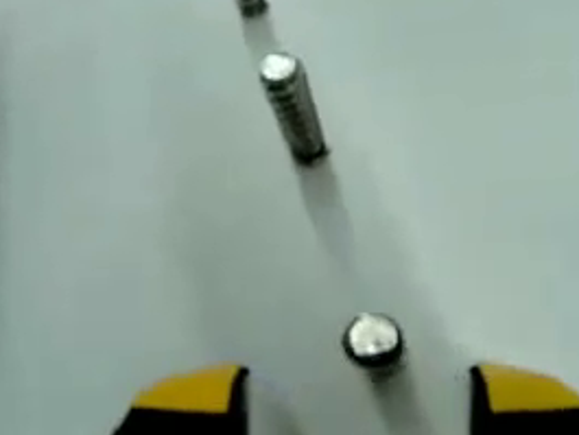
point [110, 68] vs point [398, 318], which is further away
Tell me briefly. Looks like point [110, 68].
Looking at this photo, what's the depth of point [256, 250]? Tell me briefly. About 186 mm.
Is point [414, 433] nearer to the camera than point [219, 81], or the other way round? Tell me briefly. Point [414, 433] is closest.
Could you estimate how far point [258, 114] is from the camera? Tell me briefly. Maybe 210 mm.
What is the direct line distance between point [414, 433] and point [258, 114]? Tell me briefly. 151 mm or so.
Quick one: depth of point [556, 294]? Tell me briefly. About 150 mm.
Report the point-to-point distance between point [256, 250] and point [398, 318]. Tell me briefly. Best guess: 62 mm.
